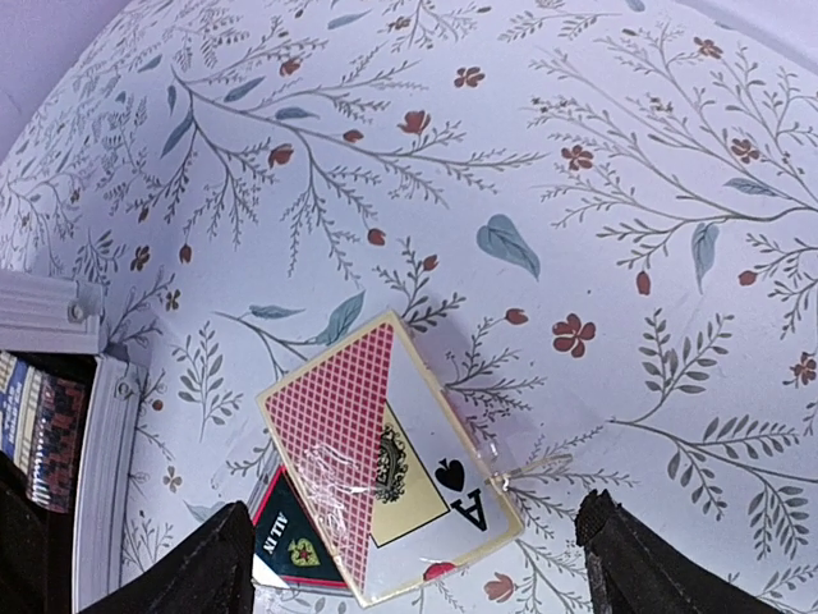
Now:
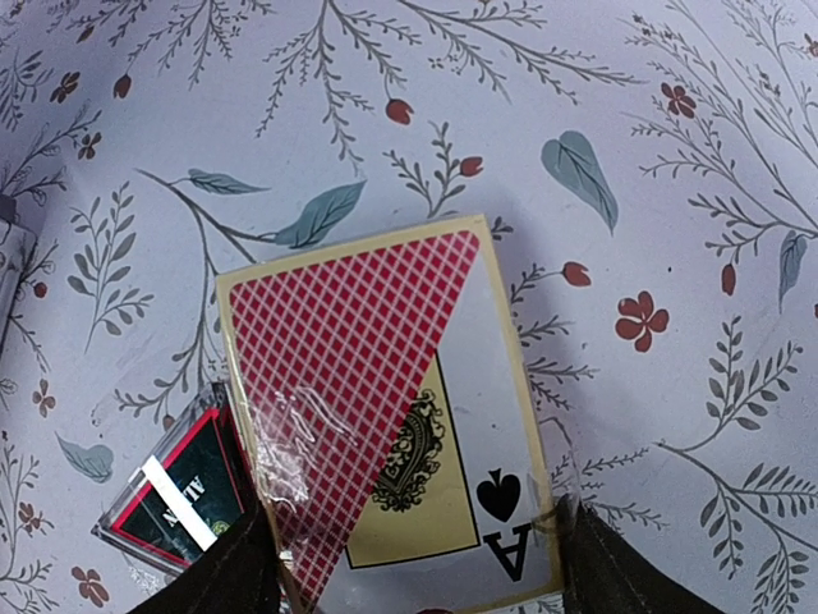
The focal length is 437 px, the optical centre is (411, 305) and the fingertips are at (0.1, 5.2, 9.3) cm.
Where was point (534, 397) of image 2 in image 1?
[502, 406]
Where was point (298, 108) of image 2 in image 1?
[311, 250]
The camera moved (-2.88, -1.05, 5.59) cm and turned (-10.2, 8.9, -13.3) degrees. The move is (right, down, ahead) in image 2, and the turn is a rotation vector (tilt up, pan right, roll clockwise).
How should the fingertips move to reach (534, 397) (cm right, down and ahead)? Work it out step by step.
In image 1: (502, 406)
Lens distortion: small
With the camera's turn undone = (502, 406) rotated by (10.2, -8.9, 13.3) degrees = (416, 336)
Disparity in x = 416 - 534 = -118 px
Pixels from centre = 416 - 411 = 5 px
Depth = (focal length * move right - pixels from centre * move ahead) / disparity = (437 * (-2.88) - 5 * 5.59) / (-118) = (-1258.56 - 27.95) / (-118) = -1286.51 / (-118) = 10.9 cm
Right of the camera ≈ 3.2 cm
Down from the camera ≈ 2.4 cm
From the fingertips = (right, down, depth) - fingertips = (3.2, 2.4, 10.9) - (0.1, 5.2, 9.3) = (3.1, -2.8, 1.6) cm
Between the fingers? no
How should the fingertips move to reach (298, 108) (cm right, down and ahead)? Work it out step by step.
In image 1: (311, 250)
Lens distortion: too large to triangulate
Depth ≈ 12.3 cm
Right of the camera ≈ -3.5 cm
Down from the camera ≈ -6.1 cm
From the fingertips = (right, down, depth) - fingertips = (-3.5, -6.1, 12.3) - (0.1, 5.2, 9.3) = (-3.6, -11.3, 3.0) cm
Between the fingers? no
